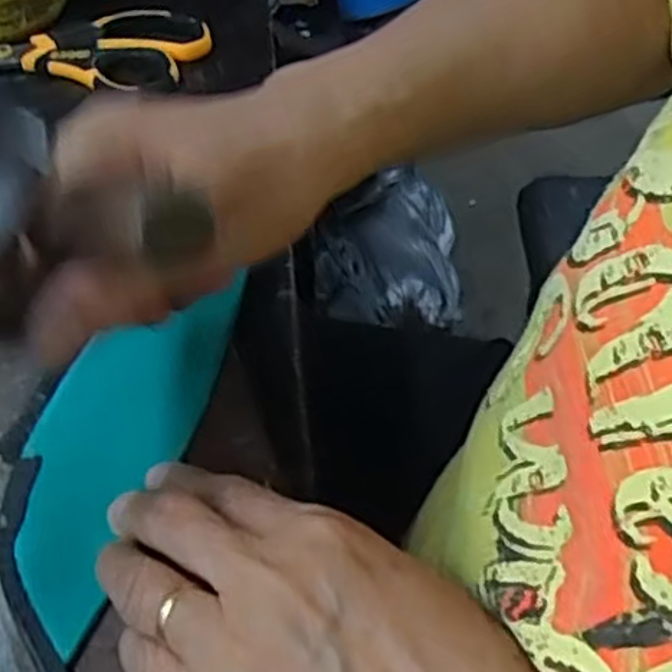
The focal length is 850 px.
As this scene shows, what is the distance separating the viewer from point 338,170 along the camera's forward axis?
0.903 feet

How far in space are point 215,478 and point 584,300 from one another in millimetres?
126

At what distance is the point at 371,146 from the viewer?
284 mm

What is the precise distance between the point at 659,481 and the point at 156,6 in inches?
16.90

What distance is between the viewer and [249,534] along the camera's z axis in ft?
0.801

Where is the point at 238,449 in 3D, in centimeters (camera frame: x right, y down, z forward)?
(-3.7, 4.2, 32.0)

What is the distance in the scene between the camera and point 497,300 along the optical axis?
1.350 metres

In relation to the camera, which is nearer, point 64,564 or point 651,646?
point 651,646

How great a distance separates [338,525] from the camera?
240mm

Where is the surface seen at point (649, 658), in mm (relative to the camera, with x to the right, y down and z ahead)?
(64, 66, 189)

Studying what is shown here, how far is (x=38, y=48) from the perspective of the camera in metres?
0.488

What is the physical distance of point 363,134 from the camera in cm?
28.0

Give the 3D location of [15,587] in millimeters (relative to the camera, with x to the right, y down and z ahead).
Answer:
(-107, 83, 284)

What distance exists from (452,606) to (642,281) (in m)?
0.096

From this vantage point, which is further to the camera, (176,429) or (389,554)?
(176,429)

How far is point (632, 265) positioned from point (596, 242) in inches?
0.76

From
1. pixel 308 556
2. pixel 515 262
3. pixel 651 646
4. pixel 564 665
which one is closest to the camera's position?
pixel 651 646

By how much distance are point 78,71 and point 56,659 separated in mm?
336

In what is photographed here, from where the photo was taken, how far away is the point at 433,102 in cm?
29.5

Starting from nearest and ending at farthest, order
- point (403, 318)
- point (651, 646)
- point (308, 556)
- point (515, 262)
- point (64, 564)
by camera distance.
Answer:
point (651, 646) < point (308, 556) < point (64, 564) < point (403, 318) < point (515, 262)

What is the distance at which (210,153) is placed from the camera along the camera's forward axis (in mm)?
248

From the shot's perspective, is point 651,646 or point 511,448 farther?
point 511,448

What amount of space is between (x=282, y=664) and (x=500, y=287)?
3.807 ft
